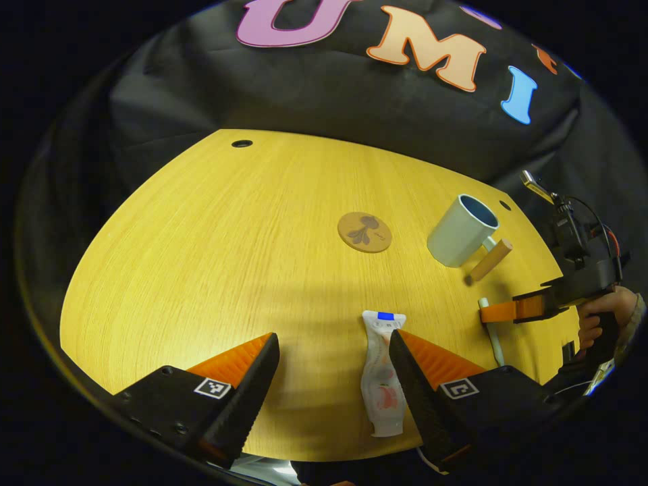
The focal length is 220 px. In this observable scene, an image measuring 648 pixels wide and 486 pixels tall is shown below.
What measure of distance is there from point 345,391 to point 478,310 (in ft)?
0.756

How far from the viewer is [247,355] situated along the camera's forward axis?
0.346 feet

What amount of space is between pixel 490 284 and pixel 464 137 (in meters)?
0.525

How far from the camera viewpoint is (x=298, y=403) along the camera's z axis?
14.2cm

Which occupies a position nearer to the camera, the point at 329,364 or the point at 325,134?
the point at 329,364

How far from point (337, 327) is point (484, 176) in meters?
0.776

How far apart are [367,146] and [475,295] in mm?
542

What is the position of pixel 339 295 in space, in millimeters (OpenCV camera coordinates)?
(17, 67, 235)

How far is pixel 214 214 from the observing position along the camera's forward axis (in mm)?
285

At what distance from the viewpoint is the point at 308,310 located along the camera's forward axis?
0.708 ft

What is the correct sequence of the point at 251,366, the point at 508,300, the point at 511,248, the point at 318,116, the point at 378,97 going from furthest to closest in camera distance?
the point at 318,116 > the point at 378,97 > the point at 508,300 > the point at 511,248 > the point at 251,366

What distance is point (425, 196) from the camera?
1.427ft

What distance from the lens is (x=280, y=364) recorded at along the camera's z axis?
169 millimetres

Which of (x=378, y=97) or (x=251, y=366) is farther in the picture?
(x=378, y=97)

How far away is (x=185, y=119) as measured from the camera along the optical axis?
422 millimetres

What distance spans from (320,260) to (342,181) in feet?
0.716

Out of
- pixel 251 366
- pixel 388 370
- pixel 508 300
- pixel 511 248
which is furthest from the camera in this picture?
pixel 508 300

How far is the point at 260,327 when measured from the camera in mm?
192

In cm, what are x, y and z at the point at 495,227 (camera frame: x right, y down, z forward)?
(22.0, -2.5, 21.3)

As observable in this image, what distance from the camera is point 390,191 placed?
42.1cm

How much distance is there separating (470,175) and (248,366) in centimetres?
83.1

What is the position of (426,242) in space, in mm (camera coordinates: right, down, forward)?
(168, -2, 327)

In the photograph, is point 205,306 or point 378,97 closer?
point 205,306
